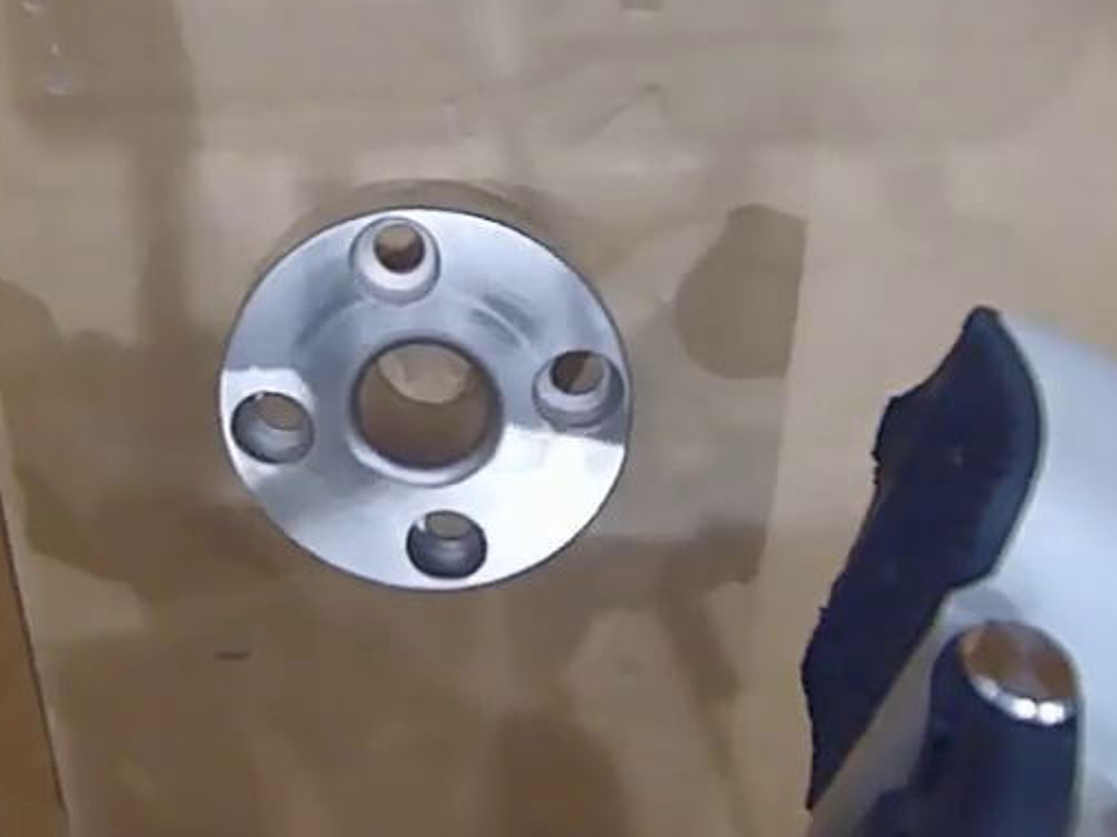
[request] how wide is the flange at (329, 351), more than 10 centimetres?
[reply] no
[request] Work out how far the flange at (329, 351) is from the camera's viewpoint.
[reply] Approximately 0.143 metres.
